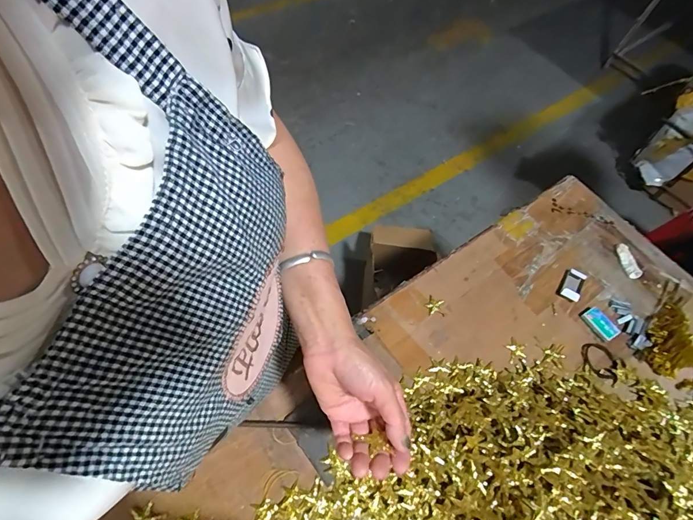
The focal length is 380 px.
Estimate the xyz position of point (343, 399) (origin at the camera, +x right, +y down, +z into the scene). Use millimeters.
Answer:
(-2, 130, 356)

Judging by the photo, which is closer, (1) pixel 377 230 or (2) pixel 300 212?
(2) pixel 300 212

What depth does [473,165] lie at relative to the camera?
174.6 centimetres

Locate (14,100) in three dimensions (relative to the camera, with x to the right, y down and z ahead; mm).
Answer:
(-131, -63, 154)

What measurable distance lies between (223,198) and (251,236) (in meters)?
0.032

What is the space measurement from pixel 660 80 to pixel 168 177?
8.145 feet

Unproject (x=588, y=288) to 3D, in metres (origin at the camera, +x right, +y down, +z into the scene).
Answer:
(0.404, 0.047, 0.630)

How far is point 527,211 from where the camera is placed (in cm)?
71.4

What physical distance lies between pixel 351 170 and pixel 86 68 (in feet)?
5.748

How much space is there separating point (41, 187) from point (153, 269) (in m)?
0.056

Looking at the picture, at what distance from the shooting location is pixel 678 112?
139.4cm

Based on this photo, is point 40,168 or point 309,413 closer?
point 40,168

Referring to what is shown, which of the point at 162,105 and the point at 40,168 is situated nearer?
the point at 40,168

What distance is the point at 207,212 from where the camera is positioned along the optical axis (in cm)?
20.9

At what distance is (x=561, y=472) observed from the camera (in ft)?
1.295

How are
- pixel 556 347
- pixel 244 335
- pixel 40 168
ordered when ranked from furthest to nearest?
pixel 556 347
pixel 244 335
pixel 40 168

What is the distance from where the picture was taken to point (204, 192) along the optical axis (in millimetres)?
207

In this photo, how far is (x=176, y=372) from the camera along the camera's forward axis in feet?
0.706

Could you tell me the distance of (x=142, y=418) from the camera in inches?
7.87

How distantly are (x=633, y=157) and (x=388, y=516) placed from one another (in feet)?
6.202

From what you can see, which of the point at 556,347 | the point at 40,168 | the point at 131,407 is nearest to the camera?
the point at 40,168

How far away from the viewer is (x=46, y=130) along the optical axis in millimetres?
163

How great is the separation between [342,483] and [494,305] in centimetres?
35.1
